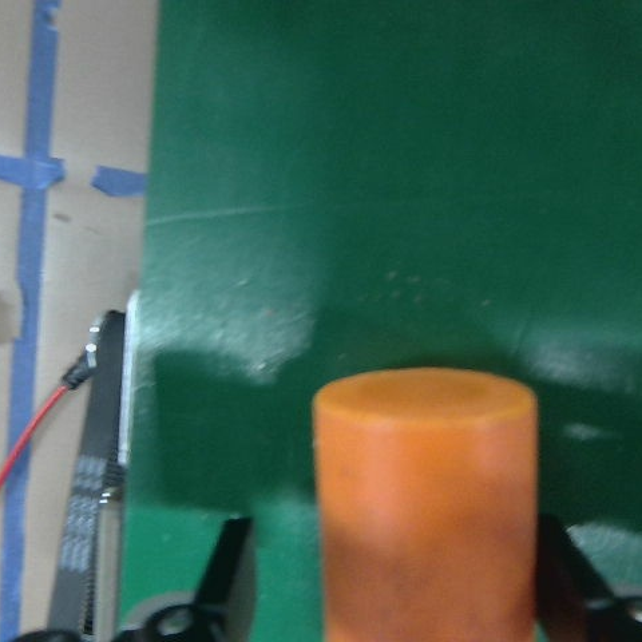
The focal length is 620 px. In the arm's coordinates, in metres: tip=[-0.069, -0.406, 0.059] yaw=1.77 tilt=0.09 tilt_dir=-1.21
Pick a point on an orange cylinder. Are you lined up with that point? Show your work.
Orange cylinder: pixel (425, 451)
Where the gripper would land: (387, 545)
Gap right in the picture ≈ 0.009 m
Gap up in the picture ≈ 0.038 m
Picture right, in the arm's axes = (cos(yaw), sin(yaw)) = (cos(1.77), sin(1.77)) = (-0.198, 0.980)
Picture up, in the arm's axes = (-sin(yaw), cos(yaw)) = (-0.980, -0.198)
Move = gap right × picture right + gap up × picture up = 0.009 × (-0.198, 0.980) + 0.038 × (-0.980, -0.198) = (-0.039, 0.001) m
New position = tip + move = (-0.069, -0.406) + (-0.039, 0.001) = (-0.108, -0.405) m
Distance to move = √((-0.039)² + 0.001²) = 0.039 m
Lined up (within 0.02 m)? 0.039 ≥ 0.02, so no
